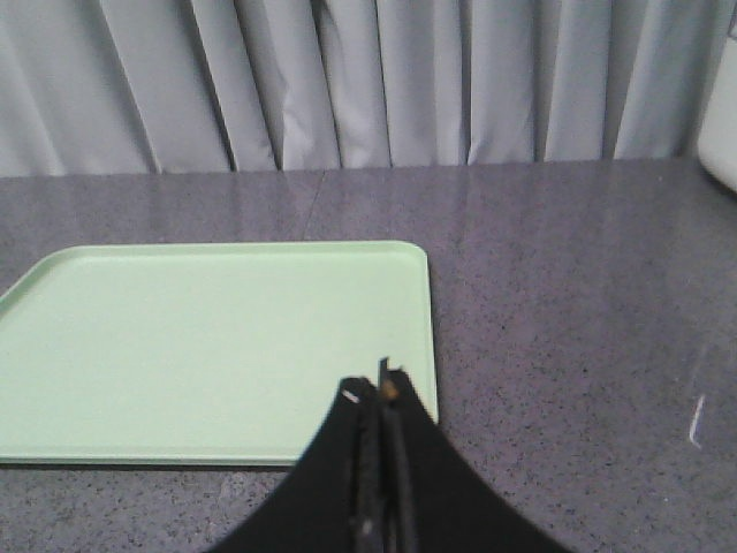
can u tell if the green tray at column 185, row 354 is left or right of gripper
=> Left
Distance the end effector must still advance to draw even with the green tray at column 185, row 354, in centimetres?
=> Approx. 28.2 centimetres
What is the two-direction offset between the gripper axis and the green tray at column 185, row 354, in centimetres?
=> Left by 14.1 centimetres, down by 14.6 centimetres
